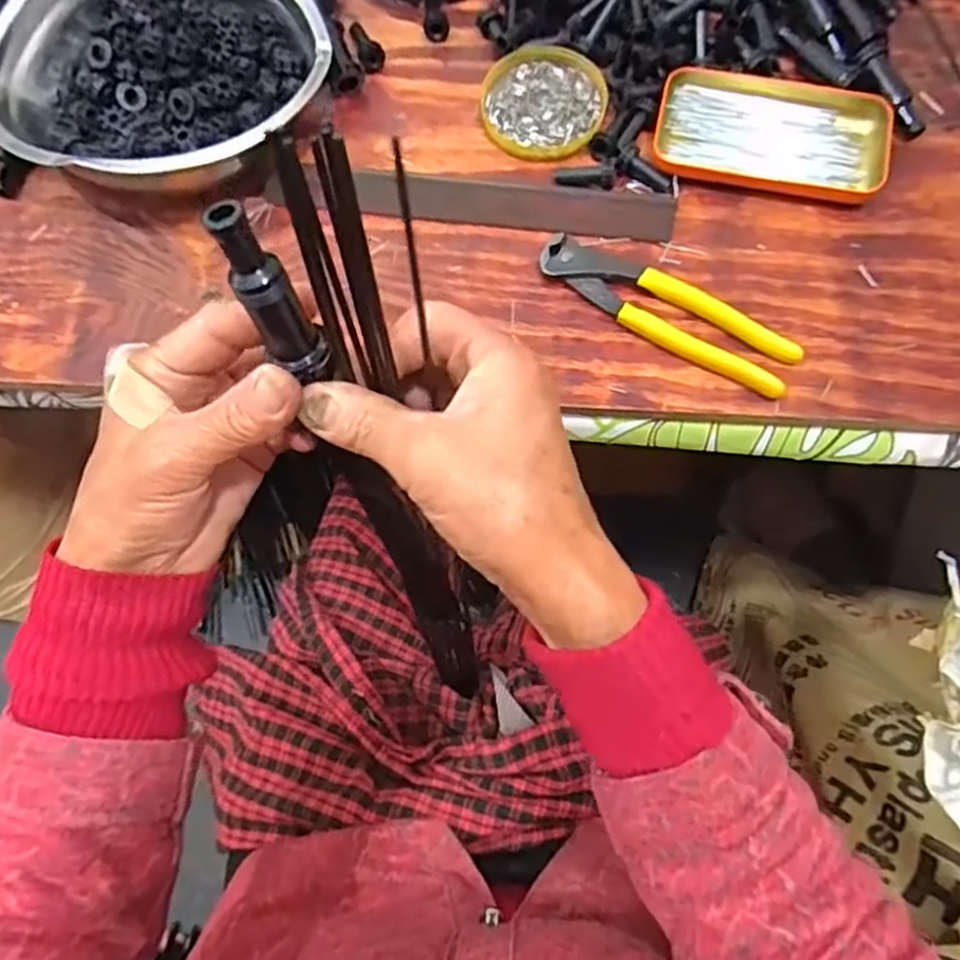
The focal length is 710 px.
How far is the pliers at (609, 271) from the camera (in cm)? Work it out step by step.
Opposite edges: (547, 241), (795, 364)
Physical size across the view ≈ 16.8 cm
Size in the image = √((795 − 547)² + (364 − 241)²) = 277 px
Distance = focal length × physical size / size in the image = 710 × 16.8 / 277 = 43.1 cm
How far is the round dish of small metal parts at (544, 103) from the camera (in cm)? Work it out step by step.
Opposite edges: (480, 100), (609, 100)
Physical size across the view ≈ 8.7 cm
Size in the image = 609 − 480 = 129 px
Distance = focal length × physical size / size in the image = 710 × 8.7 / 129 = 47.9 cm
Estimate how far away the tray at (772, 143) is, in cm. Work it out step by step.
Opposite edges: (656, 117), (891, 155)
Physical size across the view ≈ 15.4 cm
Size in the image = √((891 − 656)² + (155 − 117)²) = 238 px
Distance = focal length × physical size / size in the image = 710 × 15.4 / 238 = 45.9 cm
